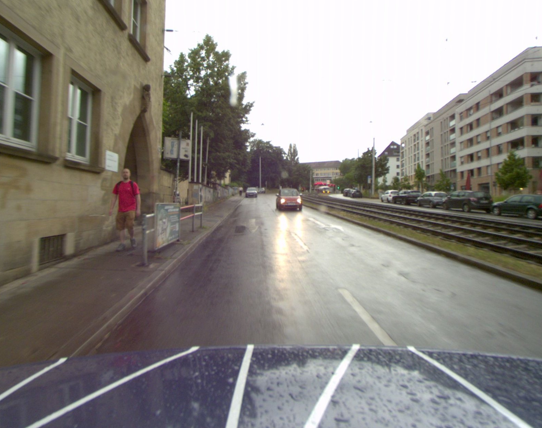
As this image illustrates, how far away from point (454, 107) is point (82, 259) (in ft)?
251

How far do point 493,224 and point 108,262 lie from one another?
1589cm

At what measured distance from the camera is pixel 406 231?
36.4ft

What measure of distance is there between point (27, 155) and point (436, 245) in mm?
9476

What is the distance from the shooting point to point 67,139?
5813mm

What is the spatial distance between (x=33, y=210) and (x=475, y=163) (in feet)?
222

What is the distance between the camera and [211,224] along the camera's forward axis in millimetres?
14038

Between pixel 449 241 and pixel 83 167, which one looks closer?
pixel 83 167

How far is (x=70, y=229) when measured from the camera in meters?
5.74

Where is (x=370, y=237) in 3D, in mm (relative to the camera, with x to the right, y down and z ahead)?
(3148, 725, 10319)

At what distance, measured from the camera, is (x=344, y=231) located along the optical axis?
1170cm

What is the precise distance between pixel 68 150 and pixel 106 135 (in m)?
1.57

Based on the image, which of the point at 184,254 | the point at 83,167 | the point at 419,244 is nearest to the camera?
the point at 83,167

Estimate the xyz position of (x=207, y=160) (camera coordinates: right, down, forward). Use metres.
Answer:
(-5.62, -4.65, 26.43)

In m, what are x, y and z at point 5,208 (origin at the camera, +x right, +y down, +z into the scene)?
(-3.74, -0.08, 4.15)

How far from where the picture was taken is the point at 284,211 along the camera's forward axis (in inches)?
810

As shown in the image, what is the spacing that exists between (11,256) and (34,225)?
59 centimetres

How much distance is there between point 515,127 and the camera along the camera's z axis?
47994mm

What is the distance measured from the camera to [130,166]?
1031cm

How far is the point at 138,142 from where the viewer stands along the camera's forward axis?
9.74 metres

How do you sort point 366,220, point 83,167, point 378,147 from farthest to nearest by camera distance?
point 378,147, point 366,220, point 83,167

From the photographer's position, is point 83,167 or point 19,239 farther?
point 83,167

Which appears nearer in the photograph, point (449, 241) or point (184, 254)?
point (184, 254)
